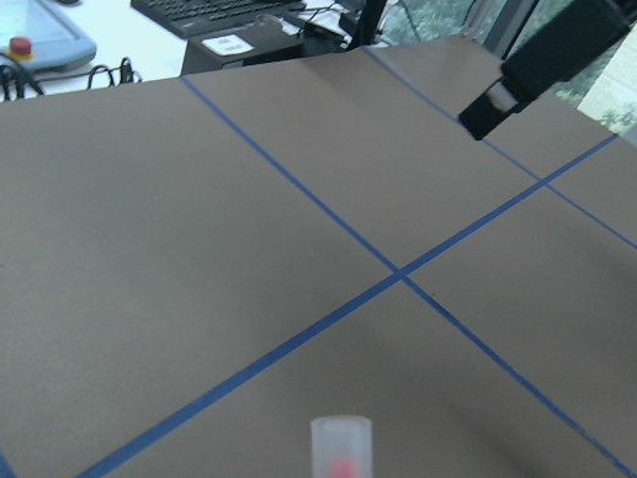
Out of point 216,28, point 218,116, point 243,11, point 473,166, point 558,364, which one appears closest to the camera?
point 558,364

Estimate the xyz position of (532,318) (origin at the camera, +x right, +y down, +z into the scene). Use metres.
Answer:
(0.229, 0.085, 0.619)

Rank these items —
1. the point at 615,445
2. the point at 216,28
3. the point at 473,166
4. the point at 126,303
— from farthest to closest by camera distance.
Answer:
1. the point at 216,28
2. the point at 473,166
3. the point at 615,445
4. the point at 126,303

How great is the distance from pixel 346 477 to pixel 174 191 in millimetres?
441

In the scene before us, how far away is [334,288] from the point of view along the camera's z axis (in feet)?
1.79

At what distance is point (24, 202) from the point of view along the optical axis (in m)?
0.49

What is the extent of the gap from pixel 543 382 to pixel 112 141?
1.614ft

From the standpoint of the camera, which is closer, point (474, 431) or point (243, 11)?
point (474, 431)

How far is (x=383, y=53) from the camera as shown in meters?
1.01

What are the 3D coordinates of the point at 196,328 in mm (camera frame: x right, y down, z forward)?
(-98, 72, 458)

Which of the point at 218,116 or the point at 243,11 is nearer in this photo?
the point at 218,116

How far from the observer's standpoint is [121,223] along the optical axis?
0.51 metres

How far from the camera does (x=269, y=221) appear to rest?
58.4cm

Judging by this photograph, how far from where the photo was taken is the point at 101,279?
45.9 cm

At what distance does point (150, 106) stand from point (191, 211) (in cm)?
17.6

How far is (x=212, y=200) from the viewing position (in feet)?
1.89

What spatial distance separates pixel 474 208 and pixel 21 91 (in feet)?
1.94

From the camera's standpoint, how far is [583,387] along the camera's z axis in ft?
1.86

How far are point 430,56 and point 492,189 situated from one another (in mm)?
400

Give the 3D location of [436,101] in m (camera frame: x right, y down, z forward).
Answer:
(0.193, -0.224, 0.936)

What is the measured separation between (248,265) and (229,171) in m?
0.14

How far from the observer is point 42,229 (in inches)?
18.64

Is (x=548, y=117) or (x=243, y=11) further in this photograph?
(x=243, y=11)
